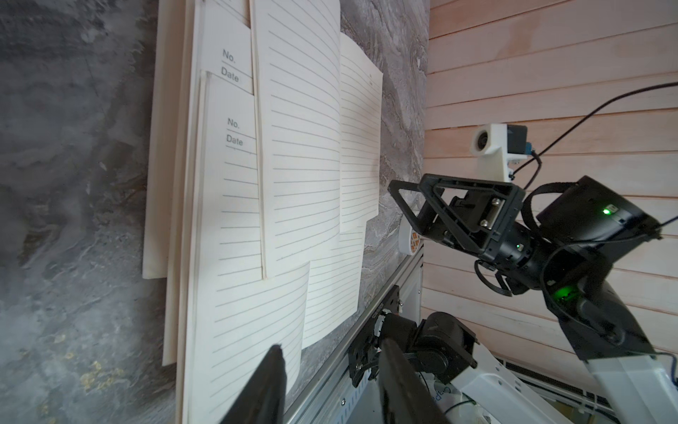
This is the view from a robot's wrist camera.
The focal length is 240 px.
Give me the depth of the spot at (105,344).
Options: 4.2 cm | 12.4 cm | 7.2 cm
12.4 cm
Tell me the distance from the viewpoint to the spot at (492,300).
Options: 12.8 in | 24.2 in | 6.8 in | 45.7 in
24.2 in
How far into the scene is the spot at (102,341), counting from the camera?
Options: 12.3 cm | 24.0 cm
12.3 cm
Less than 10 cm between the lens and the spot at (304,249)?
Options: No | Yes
No
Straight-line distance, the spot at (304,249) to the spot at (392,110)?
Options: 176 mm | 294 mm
294 mm
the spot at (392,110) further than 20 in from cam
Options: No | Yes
No
